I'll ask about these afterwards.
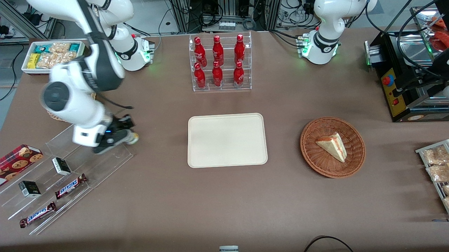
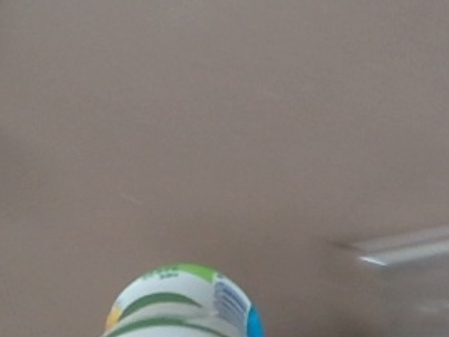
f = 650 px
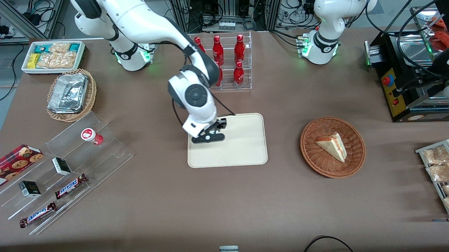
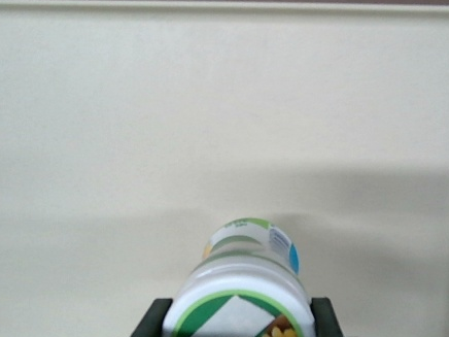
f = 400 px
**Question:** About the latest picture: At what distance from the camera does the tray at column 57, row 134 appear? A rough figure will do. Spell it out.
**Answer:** Twenty-nine centimetres

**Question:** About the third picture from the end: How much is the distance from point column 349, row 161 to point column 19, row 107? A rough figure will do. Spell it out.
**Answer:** Twenty-one centimetres

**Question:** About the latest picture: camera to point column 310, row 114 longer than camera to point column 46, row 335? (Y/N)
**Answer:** N

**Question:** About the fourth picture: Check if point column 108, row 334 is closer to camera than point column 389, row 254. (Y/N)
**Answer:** N

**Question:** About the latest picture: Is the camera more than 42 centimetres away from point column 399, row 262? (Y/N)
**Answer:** N

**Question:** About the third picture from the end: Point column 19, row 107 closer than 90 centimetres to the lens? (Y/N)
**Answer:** Y

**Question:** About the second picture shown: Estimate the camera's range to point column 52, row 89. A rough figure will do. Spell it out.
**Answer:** Forty centimetres

